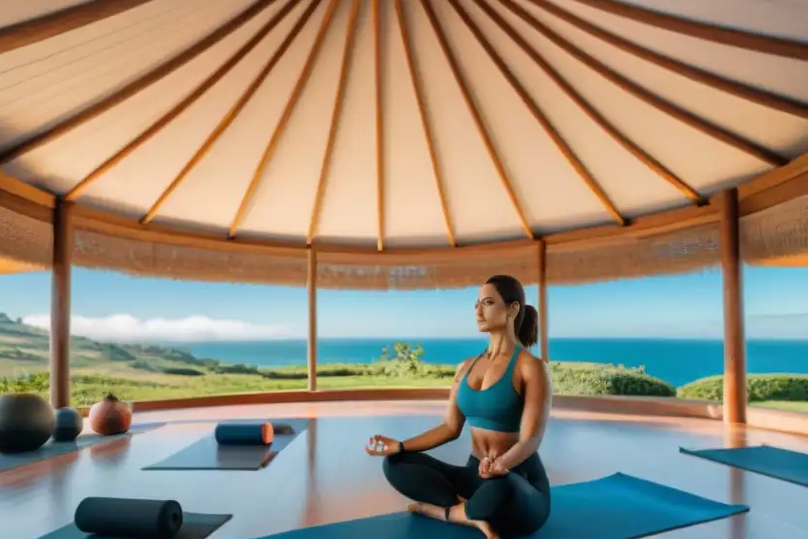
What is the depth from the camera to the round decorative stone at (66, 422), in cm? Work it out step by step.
Edge pixels: (68, 406), (68, 441)
True size across the view: about 26.8 cm
Size in pixels = 441 - 406 = 35 px
Focal length: about 580 px
Depth = focal length * true size / size in pixels = 580 * 26.8 / 35 = 444.1 cm
